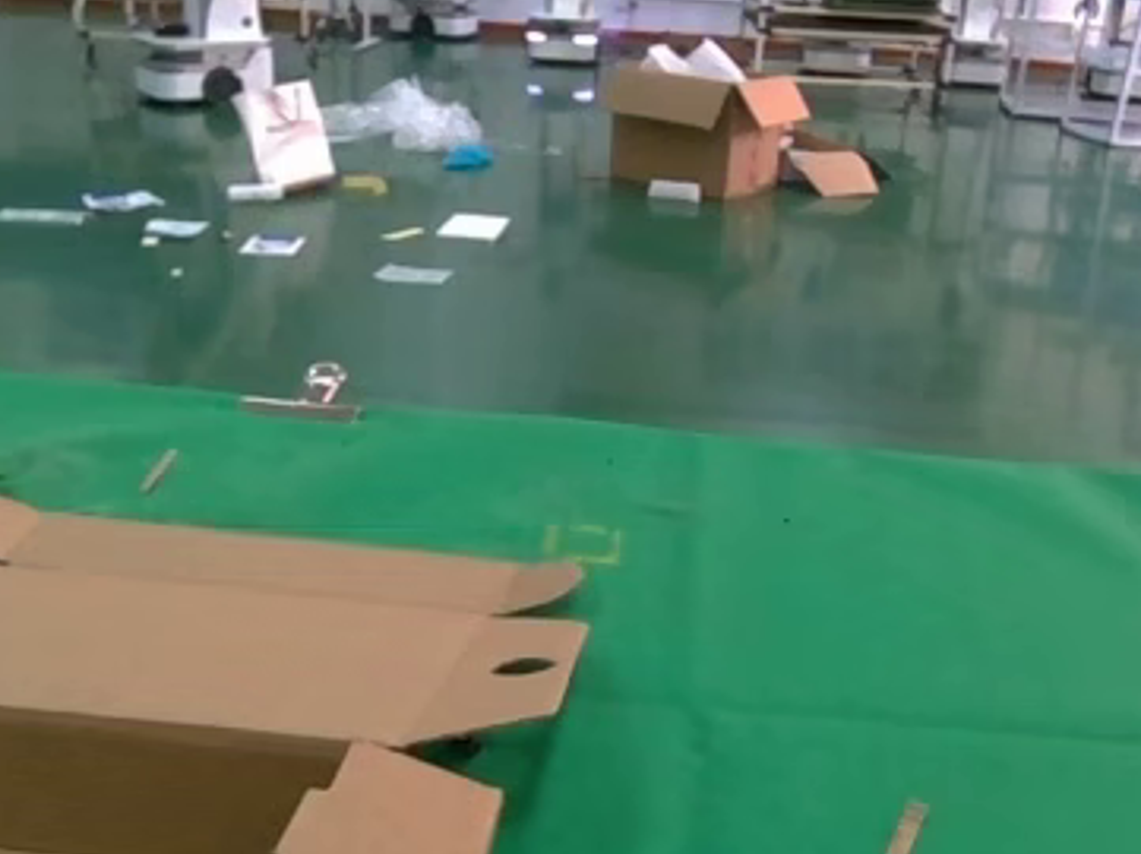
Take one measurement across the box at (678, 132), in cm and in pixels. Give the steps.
Physical size ≈ 55.1 cm
Edge pixels: (614, 127), (777, 141)
Apparent size = √((777 − 614)² + (141 − 127)²) = 164 px
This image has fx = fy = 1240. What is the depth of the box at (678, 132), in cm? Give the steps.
Distance = focal length × physical size ÷ apparent size = 1240 × 55.1 ÷ 164 = 416.6 cm
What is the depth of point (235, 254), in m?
3.413
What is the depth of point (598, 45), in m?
5.738
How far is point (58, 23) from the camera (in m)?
5.813
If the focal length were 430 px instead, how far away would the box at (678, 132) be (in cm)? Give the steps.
Distance = focal length × physical size ÷ apparent size = 430 × 55.1 ÷ 164 = 144.5 cm
